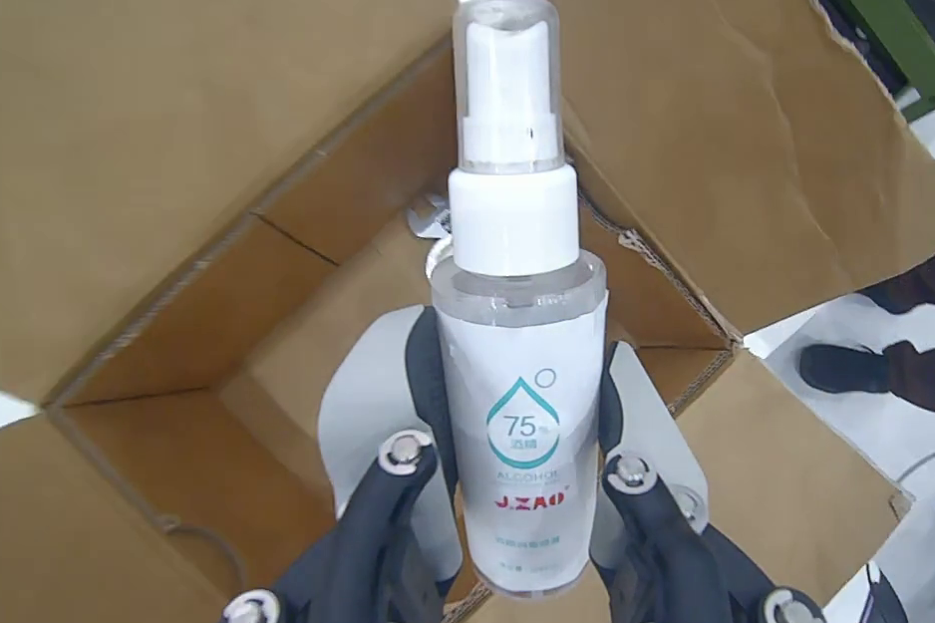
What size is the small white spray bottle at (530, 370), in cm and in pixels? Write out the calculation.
True span ≈ 14.3 cm
Endpoints: (477, 0), (562, 588)
Span in the image = √((562 - 477)² + (588 - 0)²) = 594 px
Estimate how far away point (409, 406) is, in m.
0.103
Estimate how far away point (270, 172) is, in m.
0.255
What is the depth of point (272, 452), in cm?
39.8
